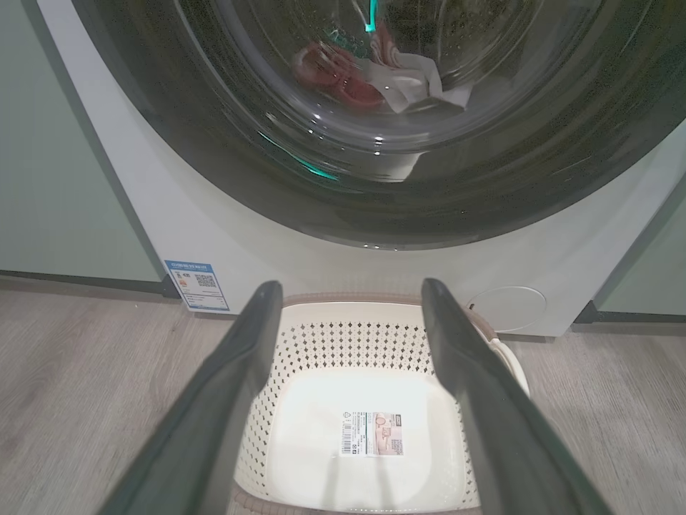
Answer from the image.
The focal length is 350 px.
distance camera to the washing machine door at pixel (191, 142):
13.3 inches
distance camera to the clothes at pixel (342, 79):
16.0 inches
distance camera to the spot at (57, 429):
19.6 inches
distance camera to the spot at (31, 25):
13.0 inches
